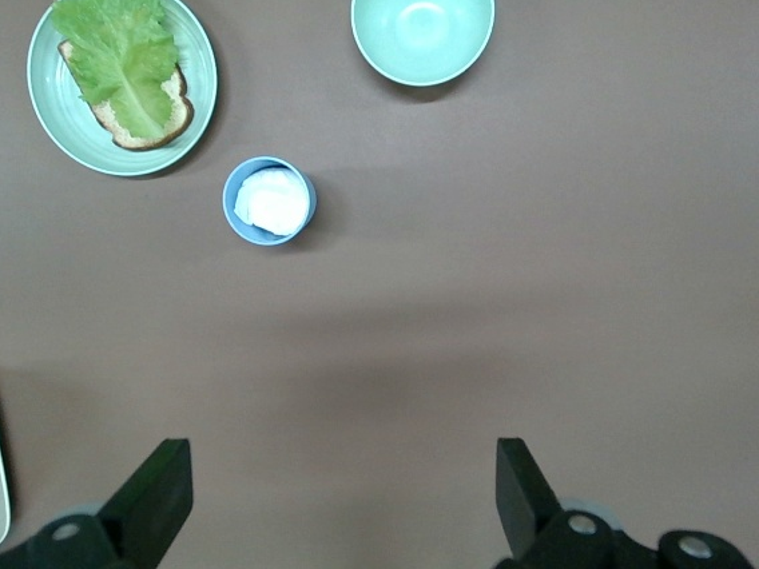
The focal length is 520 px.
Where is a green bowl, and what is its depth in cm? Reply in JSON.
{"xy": [422, 7], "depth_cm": 52.4}
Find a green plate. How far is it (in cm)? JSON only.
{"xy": [67, 118], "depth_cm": 54.7}
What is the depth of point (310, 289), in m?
0.574
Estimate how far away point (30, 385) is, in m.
0.600
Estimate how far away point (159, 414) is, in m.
0.598
